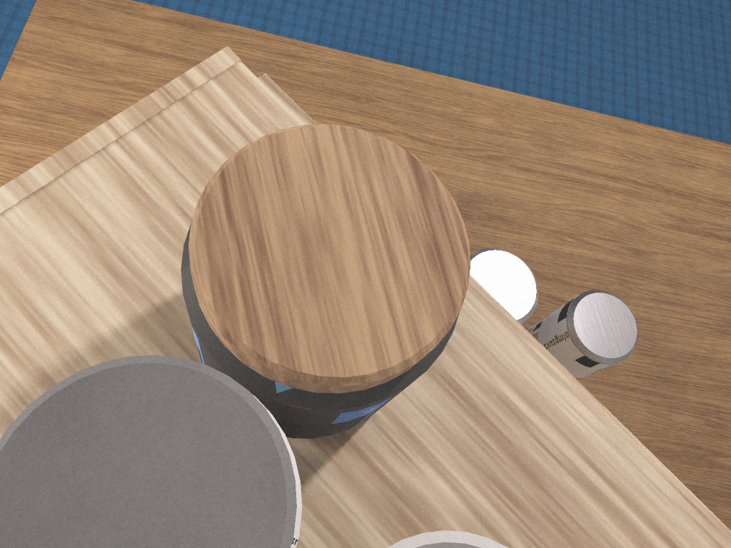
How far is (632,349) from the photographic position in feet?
1.777

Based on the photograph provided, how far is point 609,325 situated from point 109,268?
0.421m

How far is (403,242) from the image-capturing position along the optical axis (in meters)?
0.187

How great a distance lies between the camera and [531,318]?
67.0cm

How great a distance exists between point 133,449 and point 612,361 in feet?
1.601

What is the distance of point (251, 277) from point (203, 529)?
75 mm

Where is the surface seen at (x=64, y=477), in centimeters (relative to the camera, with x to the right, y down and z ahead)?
(-5.4, 3.7, 11.5)

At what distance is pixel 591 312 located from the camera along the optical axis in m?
0.546

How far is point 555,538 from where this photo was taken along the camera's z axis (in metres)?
0.263

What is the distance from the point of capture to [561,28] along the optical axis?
1748mm

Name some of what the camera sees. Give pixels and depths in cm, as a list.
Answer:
- can (589, 332): 53.9 cm

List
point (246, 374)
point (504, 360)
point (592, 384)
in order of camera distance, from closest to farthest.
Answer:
1. point (246, 374)
2. point (504, 360)
3. point (592, 384)

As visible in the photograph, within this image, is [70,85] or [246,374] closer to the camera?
[246,374]

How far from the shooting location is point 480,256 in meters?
0.560

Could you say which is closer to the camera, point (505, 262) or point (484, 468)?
point (484, 468)

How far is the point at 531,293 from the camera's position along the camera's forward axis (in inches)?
21.89

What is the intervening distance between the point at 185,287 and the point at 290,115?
147 mm

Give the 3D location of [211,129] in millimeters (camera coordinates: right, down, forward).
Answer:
(-73, -68, 302)
